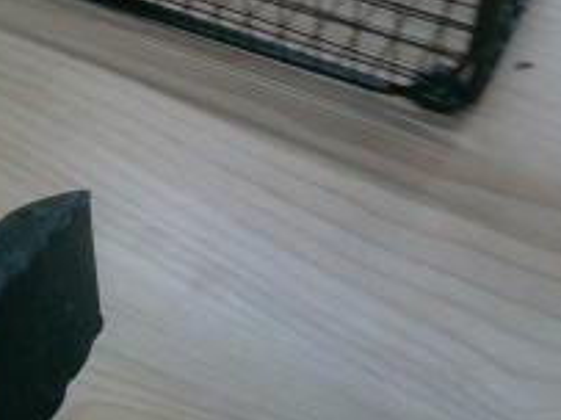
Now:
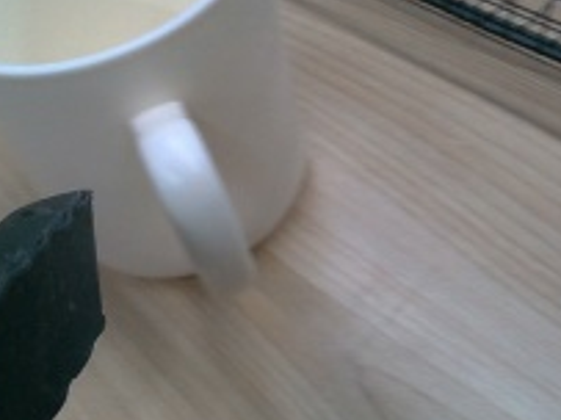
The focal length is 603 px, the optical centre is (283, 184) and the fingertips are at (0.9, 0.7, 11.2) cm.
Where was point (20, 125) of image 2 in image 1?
out of view
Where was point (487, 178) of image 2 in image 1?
[91, 135]
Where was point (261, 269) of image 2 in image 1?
out of view
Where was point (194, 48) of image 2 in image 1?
out of view
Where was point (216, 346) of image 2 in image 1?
out of view
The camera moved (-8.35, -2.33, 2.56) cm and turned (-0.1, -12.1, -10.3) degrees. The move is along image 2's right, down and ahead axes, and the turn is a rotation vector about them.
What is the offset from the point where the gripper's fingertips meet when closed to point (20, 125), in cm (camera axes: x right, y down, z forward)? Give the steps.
Same point in image 1: out of view, so can't triangulate
Estimated depth ~ 13.5 cm
Right of the camera = (x - centre x) * depth / focal length = (20 - 283) * 13.5 / 603 = -5.9 cm
Down from the camera = (y - centre y) * depth / focal length = (125 - 184) * 13.5 / 603 = -1.3 cm
Offset = (right, down, depth) - fingertips = (-5.9, -1.3, 13.5) - (0.9, 0.7, 11.2) = (-6.8, -2.0, 2.3) cm
Would closing now pinch that exact spot? no
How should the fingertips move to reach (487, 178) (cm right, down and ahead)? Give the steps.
Same point in image 1: (91, 135)
Lens distortion: small
Corrected for the turn = (91, 135) rotated by (0.1, 12.1, 10.3) degrees = (235, 115)
Shift in x = 235 - 487 = -252 px
Pixels from centre = 235 - 283 = -48 px
Depth = (focal length * move right - pixels from centre * move ahead) / shift = (603 * (-8.35) - (-48) * 2.56) / (-252) = (-5035.05 - (-122.88)) / (-252) = -4912.17 / (-252) = 19.5 cm
Right of the camera = (x - centre x) * depth / focal length = (487 - 283) * 19.5 / 603 = 6.6 cm
Down from the camera = (y - centre y) * depth / focal length = (178 - 184) * 19.5 / 603 = -0.2 cm
Offset = (right, down, depth) - fingertips = (6.6, -0.2, 19.5) - (0.9, 0.7, 11.2) = (5.7, -0.9, 8.3) cm
Would closing now pinch that exact spot? no
